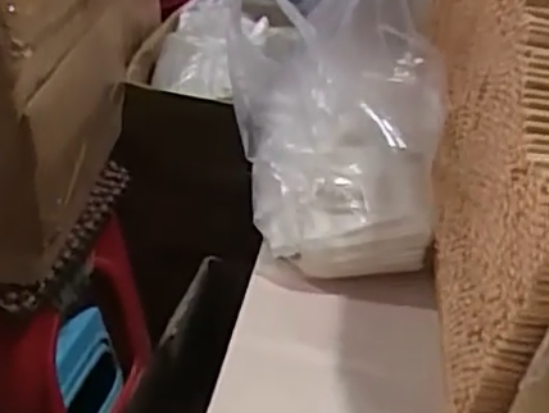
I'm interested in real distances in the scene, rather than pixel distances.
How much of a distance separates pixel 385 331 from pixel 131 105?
566mm

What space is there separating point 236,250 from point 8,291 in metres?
0.415

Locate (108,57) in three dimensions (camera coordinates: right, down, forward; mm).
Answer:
(-197, -178, 921)

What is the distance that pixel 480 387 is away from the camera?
41.2 centimetres

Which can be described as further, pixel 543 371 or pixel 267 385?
pixel 267 385

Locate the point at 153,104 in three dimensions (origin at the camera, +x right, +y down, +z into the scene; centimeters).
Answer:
(-15.3, -12.9, 98.1)

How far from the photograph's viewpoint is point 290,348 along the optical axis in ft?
1.728

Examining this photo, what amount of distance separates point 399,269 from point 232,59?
0.214 m

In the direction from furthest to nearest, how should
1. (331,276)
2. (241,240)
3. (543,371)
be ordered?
(241,240), (331,276), (543,371)

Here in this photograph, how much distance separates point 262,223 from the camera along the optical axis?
1.902 feet

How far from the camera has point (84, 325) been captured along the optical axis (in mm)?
1033

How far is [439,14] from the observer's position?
68.8 cm

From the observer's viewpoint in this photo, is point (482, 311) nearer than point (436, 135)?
Yes

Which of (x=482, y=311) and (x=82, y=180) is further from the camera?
(x=82, y=180)

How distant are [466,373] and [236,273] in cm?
57.7

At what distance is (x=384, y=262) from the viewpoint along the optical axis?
57.3 cm

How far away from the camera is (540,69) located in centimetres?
41.9

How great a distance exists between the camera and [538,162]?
375mm

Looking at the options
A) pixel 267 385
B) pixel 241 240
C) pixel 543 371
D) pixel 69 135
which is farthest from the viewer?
pixel 241 240

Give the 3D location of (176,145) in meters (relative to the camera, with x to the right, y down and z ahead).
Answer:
(-0.127, -0.079, 1.006)

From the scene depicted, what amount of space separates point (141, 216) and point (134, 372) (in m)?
0.217

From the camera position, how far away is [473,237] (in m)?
0.463

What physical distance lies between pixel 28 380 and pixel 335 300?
1.233 ft
